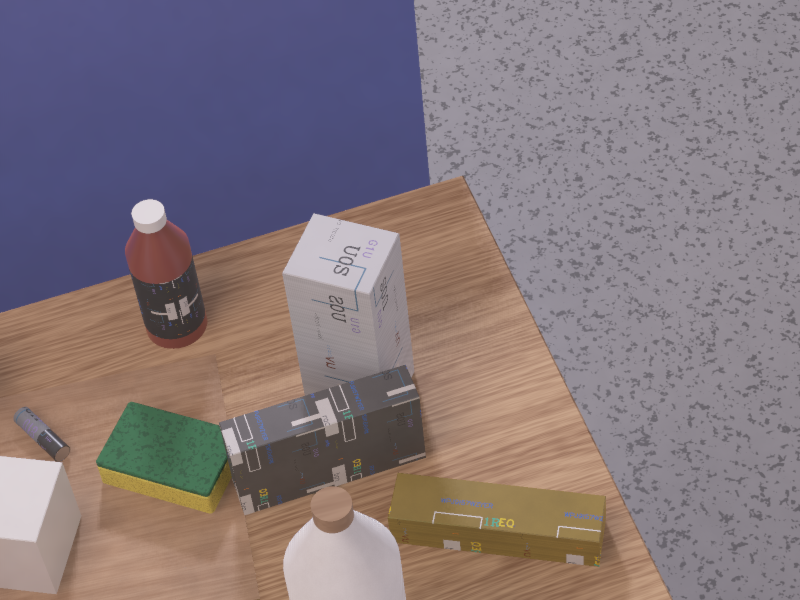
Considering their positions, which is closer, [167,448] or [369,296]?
[369,296]

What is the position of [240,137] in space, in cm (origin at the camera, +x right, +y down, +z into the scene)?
(-17.2, -17.5, 214.4)

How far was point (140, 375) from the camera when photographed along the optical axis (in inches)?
75.12

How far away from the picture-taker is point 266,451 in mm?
1737

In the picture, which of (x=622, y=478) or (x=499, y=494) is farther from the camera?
(x=622, y=478)

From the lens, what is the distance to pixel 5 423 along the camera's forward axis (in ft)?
6.18

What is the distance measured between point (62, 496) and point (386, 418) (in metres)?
0.29

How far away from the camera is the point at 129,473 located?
179.7 centimetres

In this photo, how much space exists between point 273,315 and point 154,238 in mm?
172

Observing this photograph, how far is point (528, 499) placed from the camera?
5.710 ft

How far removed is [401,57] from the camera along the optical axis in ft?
7.00

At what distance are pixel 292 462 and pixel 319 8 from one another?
1.727 feet

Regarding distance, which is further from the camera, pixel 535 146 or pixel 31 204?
pixel 535 146

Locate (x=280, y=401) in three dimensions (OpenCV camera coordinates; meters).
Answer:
(-0.113, 0.096, 1.879)

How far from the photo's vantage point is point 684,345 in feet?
9.35

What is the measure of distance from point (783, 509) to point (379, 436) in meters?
1.05

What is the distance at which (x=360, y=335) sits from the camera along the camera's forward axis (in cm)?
174.5
